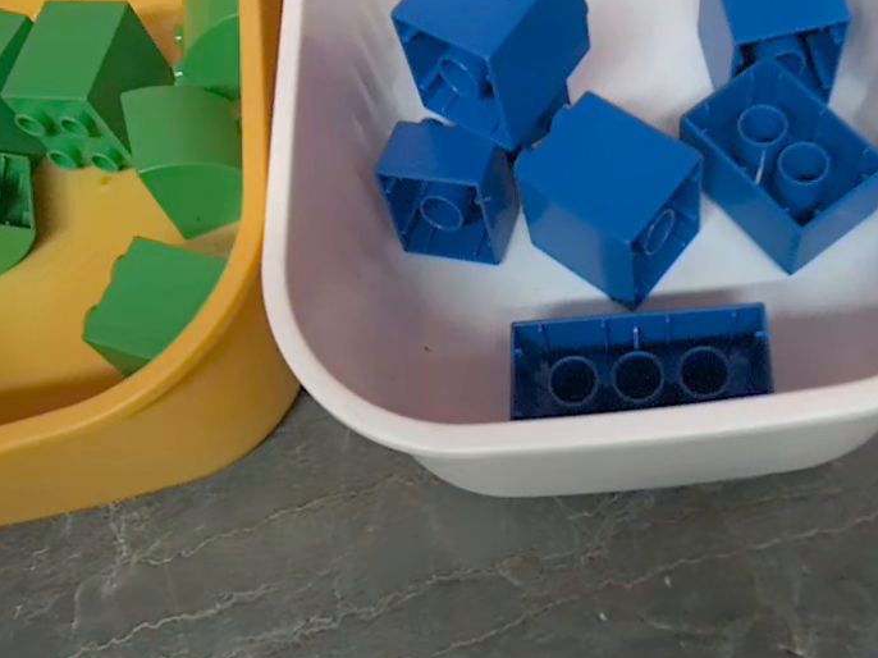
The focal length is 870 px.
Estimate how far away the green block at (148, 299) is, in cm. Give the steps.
Actual span: about 3.4 cm
Edge pixels: (110, 361), (181, 249)
Span in the image = sqrt((181 - 110)^2 + (361 - 249)^2) = 133 px
Depth = focal length * actual span / span in the image = 870 * 3.4 / 133 = 22.2 cm
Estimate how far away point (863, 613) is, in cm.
20.7
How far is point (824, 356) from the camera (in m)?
0.229
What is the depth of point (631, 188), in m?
0.221
